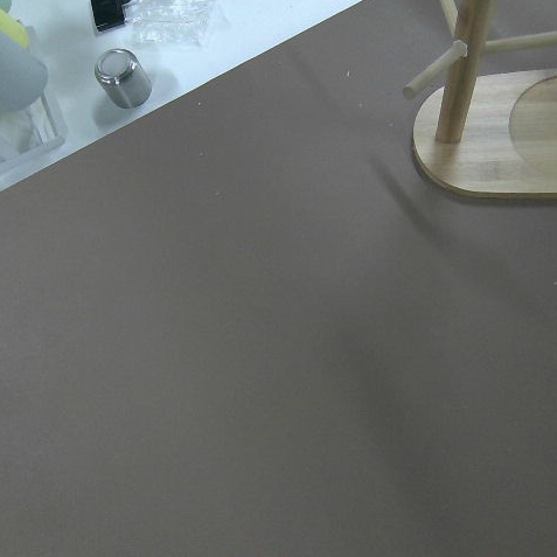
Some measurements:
Planning a pinch grasp on the metal tin at pixel x=119, y=72: how wide is it (centimeters)?
5.4

